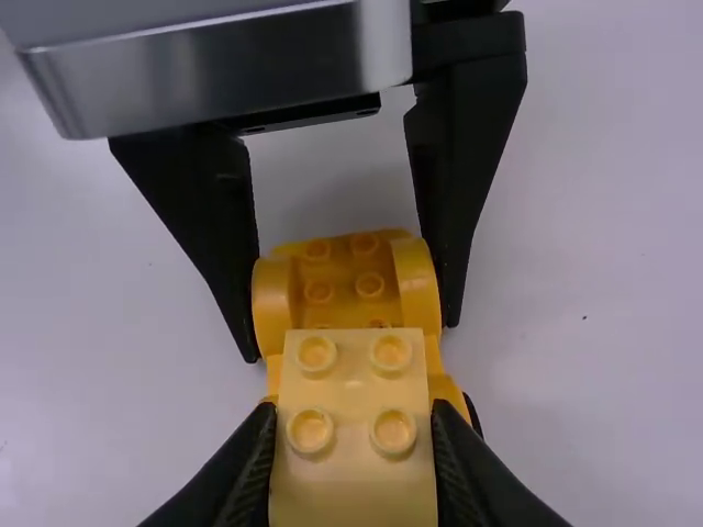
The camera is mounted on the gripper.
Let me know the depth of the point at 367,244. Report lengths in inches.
5.5 inches
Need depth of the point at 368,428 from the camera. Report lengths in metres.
0.087 metres
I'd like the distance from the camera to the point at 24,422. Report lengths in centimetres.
14.5 centimetres
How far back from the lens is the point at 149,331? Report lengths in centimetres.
16.0 centimetres
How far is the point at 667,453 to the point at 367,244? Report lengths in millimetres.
107 millimetres
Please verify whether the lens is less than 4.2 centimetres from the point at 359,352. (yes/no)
no
